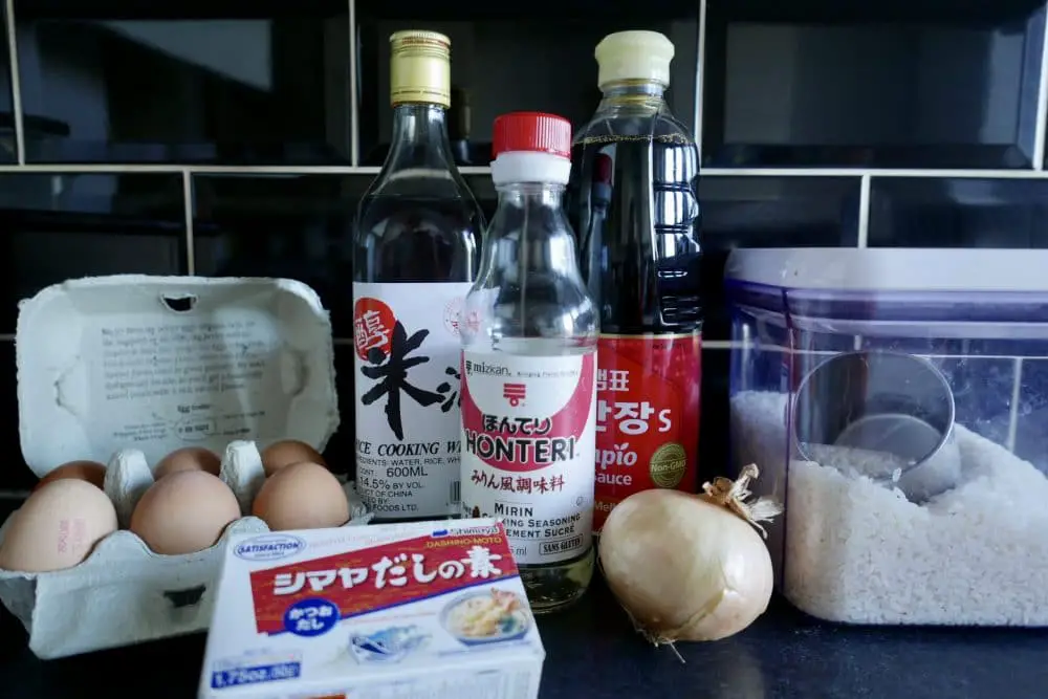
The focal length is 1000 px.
Need the container lid at (170, 366)'s length. -> The actual length of the container lid at (170, 366) is close to 172 mm.
Does the egg at (184, 512) have a width larger than 30 mm? Reply YES or NO. -> YES
how wide would u say the mirin bottle at (533, 368) is -> Side to side, the width of the mirin bottle at (533, 368) is about 57 mm.
Quick check: how far is the onion at (690, 561) from the egg at (184, 512)? -> The egg at (184, 512) lies at a distance from the onion at (690, 561) of about 211 mm.
Can u tell how long the mirin bottle at (533, 368) is -> The longest measurement of the mirin bottle at (533, 368) is around 218 mm.
